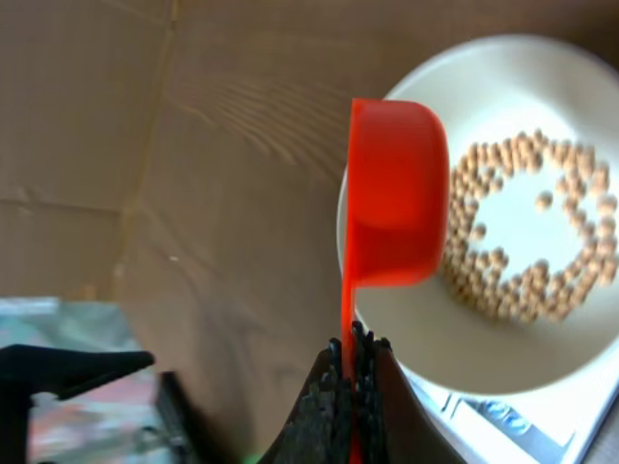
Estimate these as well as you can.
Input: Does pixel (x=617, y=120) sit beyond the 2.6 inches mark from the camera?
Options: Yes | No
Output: Yes
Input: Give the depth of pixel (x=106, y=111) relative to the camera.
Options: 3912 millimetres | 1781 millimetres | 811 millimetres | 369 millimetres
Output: 811 millimetres
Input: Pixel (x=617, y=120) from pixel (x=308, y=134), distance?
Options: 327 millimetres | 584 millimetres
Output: 327 millimetres
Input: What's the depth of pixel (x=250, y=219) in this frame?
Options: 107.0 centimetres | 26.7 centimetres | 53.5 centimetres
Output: 53.5 centimetres
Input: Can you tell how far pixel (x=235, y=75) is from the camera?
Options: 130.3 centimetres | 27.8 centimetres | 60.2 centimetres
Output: 60.2 centimetres
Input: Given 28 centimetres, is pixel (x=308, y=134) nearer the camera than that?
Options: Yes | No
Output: No
